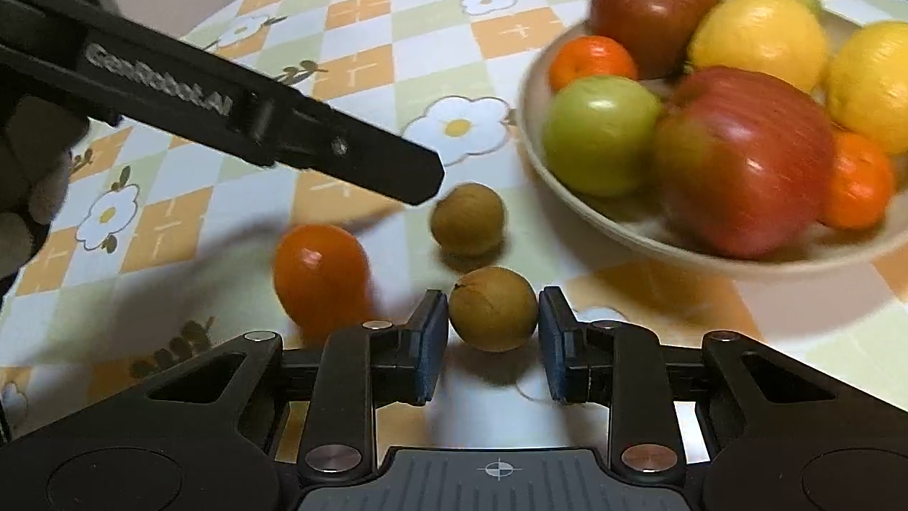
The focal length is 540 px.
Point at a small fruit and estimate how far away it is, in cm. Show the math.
Position in the image: (491, 300)
Edge pixels: (492, 266), (492, 352)
Size in the image = 352 − 266 = 86 px
Real size ≈ 2.2 cm
Depth = focal length × real size ÷ size in the image = 540 × 2.2 ÷ 86 = 13.8 cm
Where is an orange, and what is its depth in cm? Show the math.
Position in the image: (583, 56)
Edge pixels: (549, 67), (630, 54)
Size in the image = √((630 − 549)² + (67 − 54)²) = 82 px
Real size ≈ 3.6 cm
Depth = focal length × real size ÷ size in the image = 540 × 3.6 ÷ 82 = 23.7 cm
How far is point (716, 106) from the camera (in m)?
0.144
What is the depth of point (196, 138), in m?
0.103
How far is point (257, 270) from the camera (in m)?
0.219
